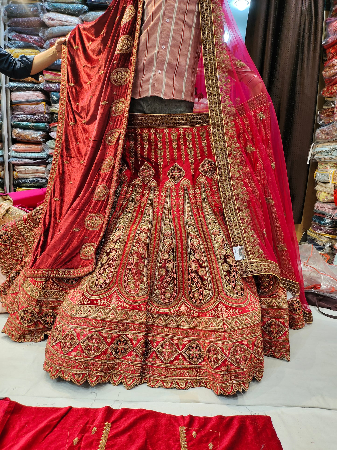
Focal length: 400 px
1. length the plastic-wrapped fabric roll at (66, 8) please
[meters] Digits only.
0.36
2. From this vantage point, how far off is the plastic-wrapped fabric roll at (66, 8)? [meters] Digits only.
3.34
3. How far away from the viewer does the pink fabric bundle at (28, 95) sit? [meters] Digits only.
3.47
